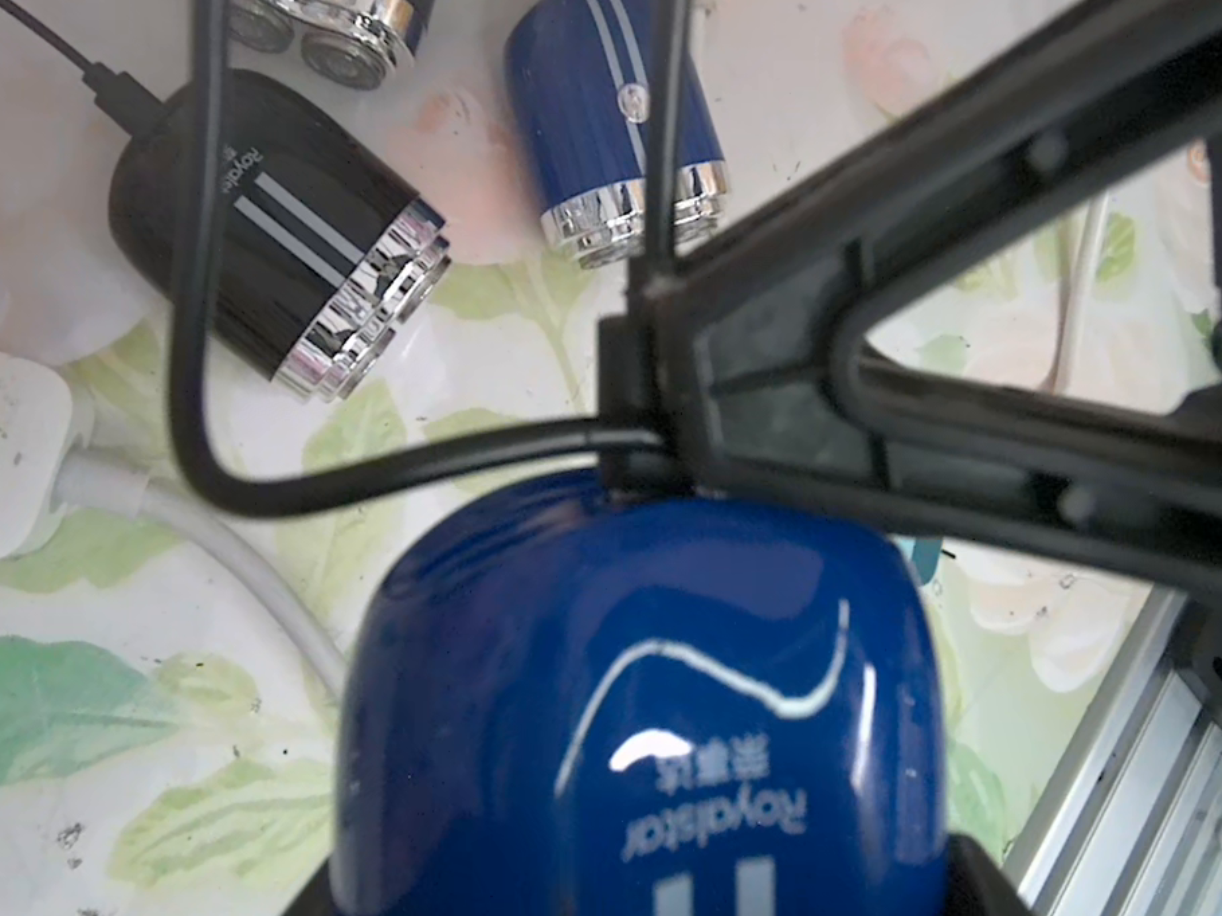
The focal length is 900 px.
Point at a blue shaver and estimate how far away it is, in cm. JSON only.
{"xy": [638, 861], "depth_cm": 6.8}
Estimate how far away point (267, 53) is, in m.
0.23
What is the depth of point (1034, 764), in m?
0.32
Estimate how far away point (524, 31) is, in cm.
24.6
